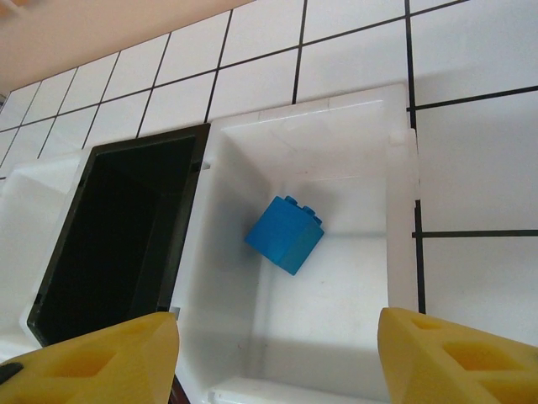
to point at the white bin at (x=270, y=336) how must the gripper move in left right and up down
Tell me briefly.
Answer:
0.1cm left and 10.8cm down.
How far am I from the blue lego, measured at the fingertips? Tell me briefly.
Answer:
I'd put it at 12.4cm.
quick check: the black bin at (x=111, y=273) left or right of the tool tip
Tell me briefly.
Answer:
I'm going with left.
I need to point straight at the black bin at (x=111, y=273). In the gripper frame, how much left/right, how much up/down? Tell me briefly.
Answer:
It's 13.2cm left and 9.8cm down in the gripper's frame.
